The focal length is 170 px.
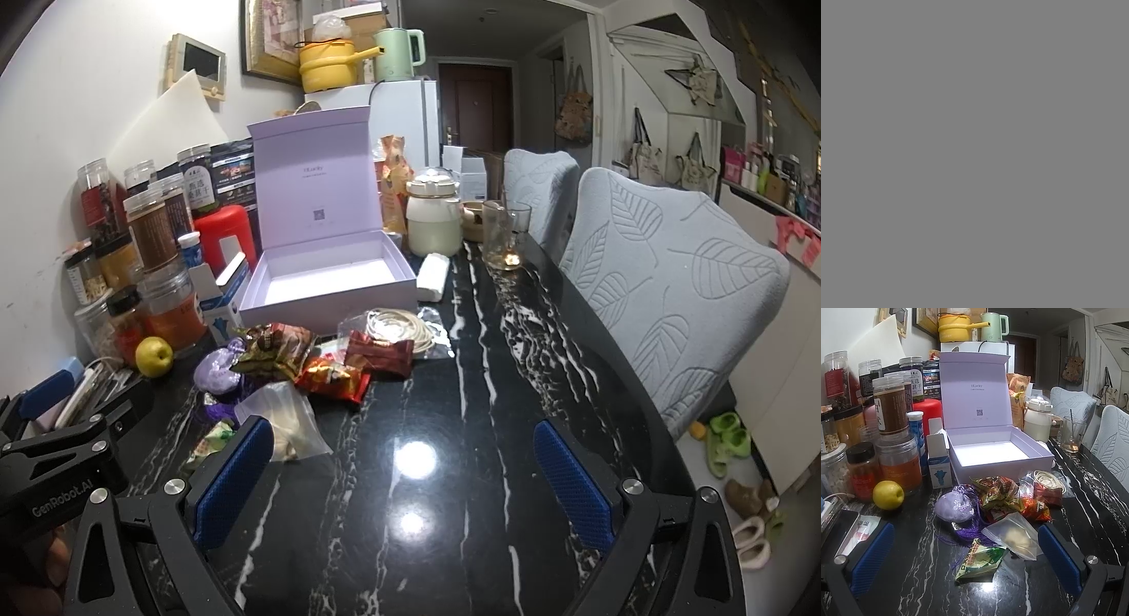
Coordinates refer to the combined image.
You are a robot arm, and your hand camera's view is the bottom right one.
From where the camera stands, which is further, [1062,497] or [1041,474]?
[1041,474]

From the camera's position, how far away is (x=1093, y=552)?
0.210 meters

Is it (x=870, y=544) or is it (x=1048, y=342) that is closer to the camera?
(x=870, y=544)

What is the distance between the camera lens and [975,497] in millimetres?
287

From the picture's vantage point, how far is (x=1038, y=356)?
322.5 cm

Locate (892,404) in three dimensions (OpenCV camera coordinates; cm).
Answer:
(-13.9, -10.0, 26.1)

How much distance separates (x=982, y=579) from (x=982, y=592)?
0.066 ft

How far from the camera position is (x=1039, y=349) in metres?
3.130

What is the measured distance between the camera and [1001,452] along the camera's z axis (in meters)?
0.498

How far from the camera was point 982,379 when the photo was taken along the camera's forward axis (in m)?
0.516

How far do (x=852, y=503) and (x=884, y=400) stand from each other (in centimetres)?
21.2

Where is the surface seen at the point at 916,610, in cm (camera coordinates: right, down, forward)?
(-6.6, 17.4, 14.0)

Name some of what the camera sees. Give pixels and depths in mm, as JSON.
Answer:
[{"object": "black marble table", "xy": [1022, 606], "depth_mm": 150}, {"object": "purple sachet", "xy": [954, 507], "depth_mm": 261}, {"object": "green packet", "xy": [981, 560], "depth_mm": 198}, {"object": "small white carton", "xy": [938, 462], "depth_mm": 324}, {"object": "lemon", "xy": [888, 495], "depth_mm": 264}, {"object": "open lilac box", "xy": [1001, 453], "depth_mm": 494}]

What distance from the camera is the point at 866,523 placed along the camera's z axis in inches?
9.79

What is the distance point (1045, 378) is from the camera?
3195 mm

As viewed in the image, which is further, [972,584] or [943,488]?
[943,488]

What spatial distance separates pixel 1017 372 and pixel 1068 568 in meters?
4.194

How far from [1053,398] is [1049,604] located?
3.537 ft
